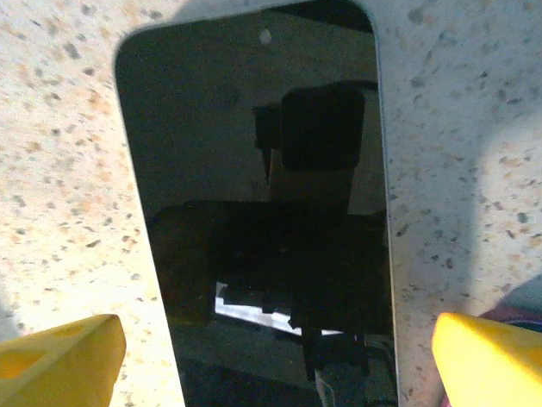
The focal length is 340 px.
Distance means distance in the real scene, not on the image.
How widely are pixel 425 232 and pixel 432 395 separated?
0.057 m

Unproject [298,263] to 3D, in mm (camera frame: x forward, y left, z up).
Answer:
(107, -9, -19)

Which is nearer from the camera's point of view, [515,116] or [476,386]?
[476,386]

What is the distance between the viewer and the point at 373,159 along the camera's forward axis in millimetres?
99

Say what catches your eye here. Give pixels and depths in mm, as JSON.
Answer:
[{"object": "phone", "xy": [255, 168], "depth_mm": 102}]

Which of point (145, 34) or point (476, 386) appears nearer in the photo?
point (476, 386)

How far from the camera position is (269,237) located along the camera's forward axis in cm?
10.6

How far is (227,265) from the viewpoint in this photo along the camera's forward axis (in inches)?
4.28

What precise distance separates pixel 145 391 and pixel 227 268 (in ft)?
0.190

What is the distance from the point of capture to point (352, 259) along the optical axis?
10.5 centimetres

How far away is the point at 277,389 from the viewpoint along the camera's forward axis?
4.51 inches

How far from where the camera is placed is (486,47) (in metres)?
0.092

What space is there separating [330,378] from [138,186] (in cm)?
8.9

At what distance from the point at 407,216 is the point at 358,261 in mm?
20

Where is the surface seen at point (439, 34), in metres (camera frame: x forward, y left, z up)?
(0.092, -0.047, 0.047)

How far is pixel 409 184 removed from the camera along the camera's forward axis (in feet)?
0.328

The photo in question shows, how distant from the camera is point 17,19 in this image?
10.1 cm
